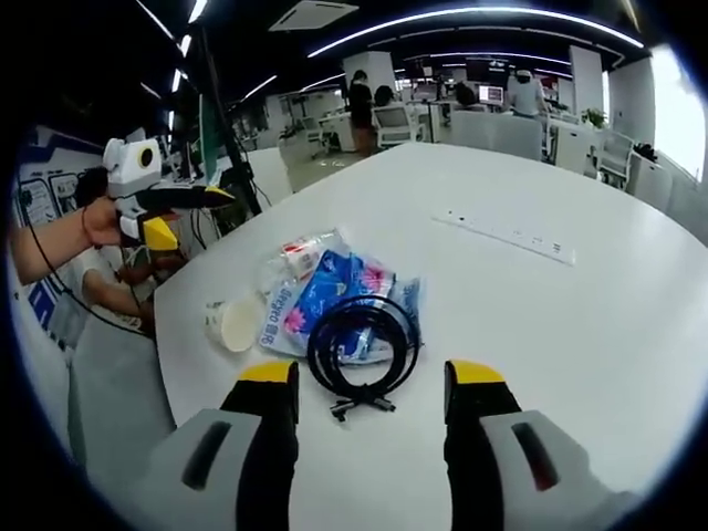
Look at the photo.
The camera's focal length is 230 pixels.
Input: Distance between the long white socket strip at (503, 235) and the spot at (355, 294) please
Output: roughly 288 millimetres
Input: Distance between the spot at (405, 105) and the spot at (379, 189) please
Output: roughly 2197 millimetres
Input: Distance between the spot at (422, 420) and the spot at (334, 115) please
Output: roughly 4745 millimetres
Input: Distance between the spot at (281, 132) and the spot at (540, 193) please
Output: roughly 5473 millimetres
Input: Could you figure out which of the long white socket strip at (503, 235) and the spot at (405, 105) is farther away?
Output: the spot at (405, 105)
